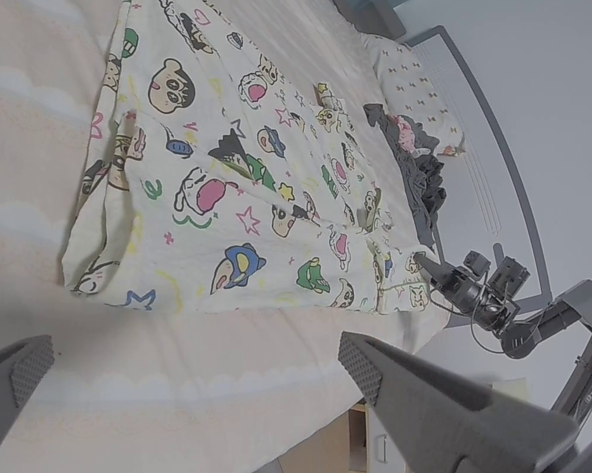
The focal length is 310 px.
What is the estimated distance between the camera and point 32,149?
11.1 cm

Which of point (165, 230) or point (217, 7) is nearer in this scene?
point (165, 230)

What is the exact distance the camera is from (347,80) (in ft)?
2.566

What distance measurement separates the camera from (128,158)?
0.141 m

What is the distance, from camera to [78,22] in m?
0.138

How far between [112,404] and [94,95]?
0.599ft

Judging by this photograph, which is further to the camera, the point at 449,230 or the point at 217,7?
the point at 449,230

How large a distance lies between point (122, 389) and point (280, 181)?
24.8 centimetres

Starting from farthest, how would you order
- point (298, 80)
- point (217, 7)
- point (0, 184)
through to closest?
point (298, 80) → point (217, 7) → point (0, 184)

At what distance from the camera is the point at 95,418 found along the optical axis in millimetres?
119

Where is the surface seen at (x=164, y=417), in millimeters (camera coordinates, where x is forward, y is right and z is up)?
(154, -68, -108)

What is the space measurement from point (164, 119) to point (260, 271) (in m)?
0.135

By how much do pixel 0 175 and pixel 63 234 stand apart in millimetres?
44

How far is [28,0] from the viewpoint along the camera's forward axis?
0.352ft

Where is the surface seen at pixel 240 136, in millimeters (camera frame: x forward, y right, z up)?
(271, -48, 93)

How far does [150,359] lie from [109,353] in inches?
1.02

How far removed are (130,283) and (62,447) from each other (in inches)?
3.53

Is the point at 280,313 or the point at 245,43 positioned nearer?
the point at 280,313

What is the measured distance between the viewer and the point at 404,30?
1.590 meters

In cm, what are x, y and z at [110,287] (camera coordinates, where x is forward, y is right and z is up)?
(11.5, -7.8, -2.5)

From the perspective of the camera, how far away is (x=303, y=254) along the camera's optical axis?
1.010 feet

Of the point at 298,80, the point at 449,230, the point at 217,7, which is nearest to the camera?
the point at 217,7

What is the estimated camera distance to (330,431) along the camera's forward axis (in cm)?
119.0
